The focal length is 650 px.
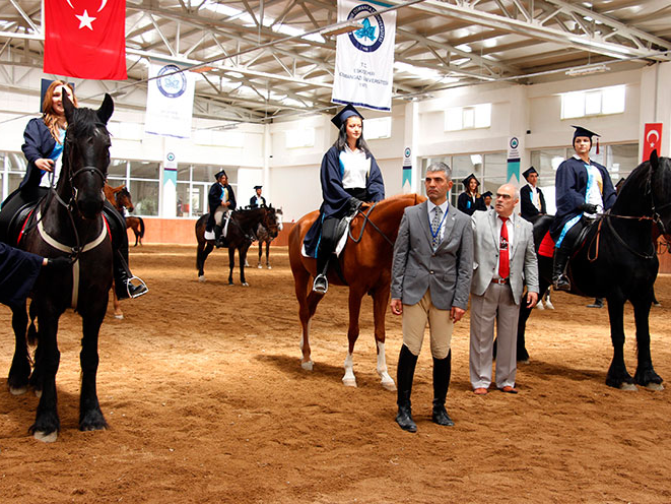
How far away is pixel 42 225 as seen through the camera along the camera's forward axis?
4439 mm

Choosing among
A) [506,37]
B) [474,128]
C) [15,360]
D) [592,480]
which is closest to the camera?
[592,480]

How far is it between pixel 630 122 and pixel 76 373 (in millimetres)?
19544

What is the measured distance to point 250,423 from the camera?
4.73 meters

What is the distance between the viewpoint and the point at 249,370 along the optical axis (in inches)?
253

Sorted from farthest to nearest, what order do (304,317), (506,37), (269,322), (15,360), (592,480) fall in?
(506,37)
(269,322)
(304,317)
(15,360)
(592,480)

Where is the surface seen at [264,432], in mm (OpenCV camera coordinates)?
(-496, 1256, 4528)

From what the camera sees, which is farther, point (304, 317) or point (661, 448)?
point (304, 317)

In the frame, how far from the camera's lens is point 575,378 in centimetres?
640

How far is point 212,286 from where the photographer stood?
14.0m

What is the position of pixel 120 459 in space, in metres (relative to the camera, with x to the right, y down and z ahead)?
(-1.30, 1.26, 3.93)

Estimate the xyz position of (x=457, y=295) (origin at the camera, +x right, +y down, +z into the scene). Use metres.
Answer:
(0.86, 0.30, 4.58)

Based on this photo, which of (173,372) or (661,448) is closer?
(661,448)

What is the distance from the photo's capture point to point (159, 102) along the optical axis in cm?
1710

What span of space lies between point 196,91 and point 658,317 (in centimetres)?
2702

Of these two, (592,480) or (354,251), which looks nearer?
(592,480)

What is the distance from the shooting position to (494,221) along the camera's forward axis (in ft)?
18.8

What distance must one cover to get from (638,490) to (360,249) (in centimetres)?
306

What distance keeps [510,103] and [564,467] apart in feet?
71.1

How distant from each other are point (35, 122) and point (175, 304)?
658cm

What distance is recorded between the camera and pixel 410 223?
466 cm

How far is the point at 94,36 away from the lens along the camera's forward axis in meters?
11.6

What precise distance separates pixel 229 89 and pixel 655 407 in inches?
1204
